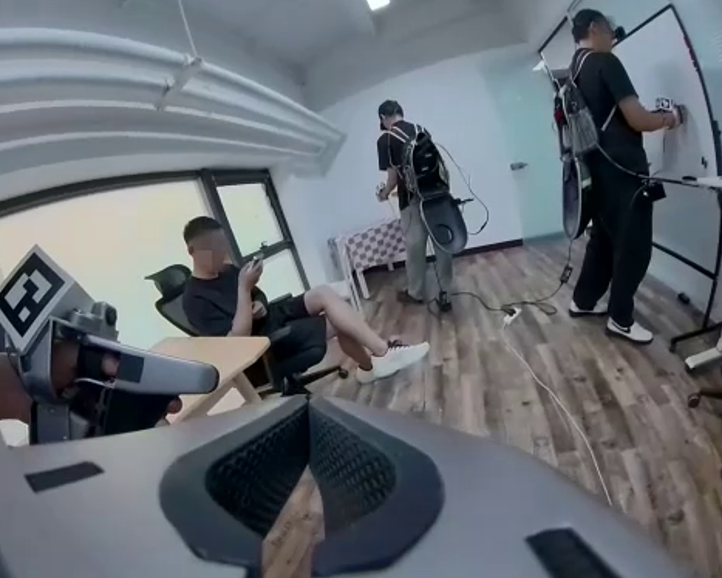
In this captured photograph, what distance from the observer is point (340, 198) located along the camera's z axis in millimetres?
3168

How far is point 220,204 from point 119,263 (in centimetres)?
95.1

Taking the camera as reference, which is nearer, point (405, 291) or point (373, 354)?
point (373, 354)

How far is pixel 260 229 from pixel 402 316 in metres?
1.626

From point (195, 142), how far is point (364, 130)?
225.0cm

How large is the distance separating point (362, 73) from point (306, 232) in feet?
7.579

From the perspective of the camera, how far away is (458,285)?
2378 millimetres

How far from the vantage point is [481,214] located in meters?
2.811

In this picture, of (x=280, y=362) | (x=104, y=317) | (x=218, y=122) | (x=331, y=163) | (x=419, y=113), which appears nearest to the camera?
(x=104, y=317)

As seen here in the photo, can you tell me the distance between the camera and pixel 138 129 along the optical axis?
2.441 feet

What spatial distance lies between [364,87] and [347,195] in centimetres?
149.4

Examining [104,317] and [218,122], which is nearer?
[104,317]

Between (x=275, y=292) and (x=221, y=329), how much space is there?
4.645 feet

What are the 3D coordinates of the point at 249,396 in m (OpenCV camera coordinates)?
(-0.353, 0.358, 0.666)

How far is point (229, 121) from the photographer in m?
1.289

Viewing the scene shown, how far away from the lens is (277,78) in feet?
7.148

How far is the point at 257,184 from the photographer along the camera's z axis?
7.202ft

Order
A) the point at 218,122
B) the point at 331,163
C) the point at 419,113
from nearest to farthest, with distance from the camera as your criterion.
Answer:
the point at 218,122 → the point at 419,113 → the point at 331,163

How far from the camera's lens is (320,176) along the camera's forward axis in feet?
9.976

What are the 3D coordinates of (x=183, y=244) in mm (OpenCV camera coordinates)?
(-1274, -330, 1369)

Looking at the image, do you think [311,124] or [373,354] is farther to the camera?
[311,124]

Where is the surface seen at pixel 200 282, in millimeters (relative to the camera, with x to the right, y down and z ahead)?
(-744, -33, 925)

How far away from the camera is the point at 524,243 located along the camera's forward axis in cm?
275.9
